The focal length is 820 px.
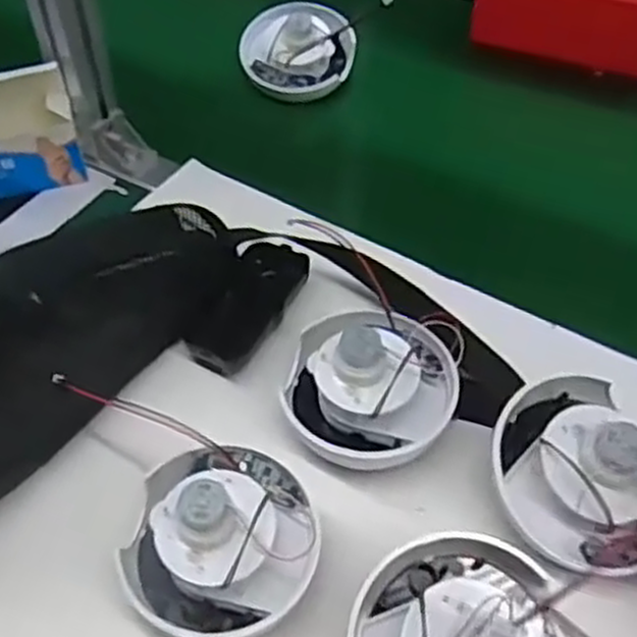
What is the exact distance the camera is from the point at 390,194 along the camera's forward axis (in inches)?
34.51

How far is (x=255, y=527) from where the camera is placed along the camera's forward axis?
0.43 m

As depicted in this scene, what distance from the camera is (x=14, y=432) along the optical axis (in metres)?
0.49

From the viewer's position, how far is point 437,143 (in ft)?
2.83

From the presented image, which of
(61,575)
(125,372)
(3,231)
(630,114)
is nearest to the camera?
(61,575)

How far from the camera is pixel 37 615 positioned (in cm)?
46.2

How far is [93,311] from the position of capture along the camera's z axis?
0.54 m

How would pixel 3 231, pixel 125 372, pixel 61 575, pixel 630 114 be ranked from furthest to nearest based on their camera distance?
pixel 630 114 > pixel 3 231 > pixel 125 372 > pixel 61 575

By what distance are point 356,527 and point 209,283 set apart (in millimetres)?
214

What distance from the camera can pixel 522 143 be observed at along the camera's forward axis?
852mm

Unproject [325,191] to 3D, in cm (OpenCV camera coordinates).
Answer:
(0.7, -13.6, 86.3)

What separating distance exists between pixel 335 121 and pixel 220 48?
0.490 feet

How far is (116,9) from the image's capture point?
680 mm

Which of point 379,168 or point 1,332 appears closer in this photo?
point 1,332

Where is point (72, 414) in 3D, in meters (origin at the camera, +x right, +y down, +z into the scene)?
(-0.154, 0.060, 0.511)

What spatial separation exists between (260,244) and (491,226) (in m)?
0.35

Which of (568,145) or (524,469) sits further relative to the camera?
(568,145)

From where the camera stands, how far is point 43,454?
1.643ft

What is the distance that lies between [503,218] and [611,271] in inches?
4.64

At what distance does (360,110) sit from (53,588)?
560 millimetres

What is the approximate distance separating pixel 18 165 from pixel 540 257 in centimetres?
52.6

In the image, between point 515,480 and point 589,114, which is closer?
point 515,480

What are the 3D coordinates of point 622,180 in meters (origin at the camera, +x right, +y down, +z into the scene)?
(0.303, -0.139, 0.828)
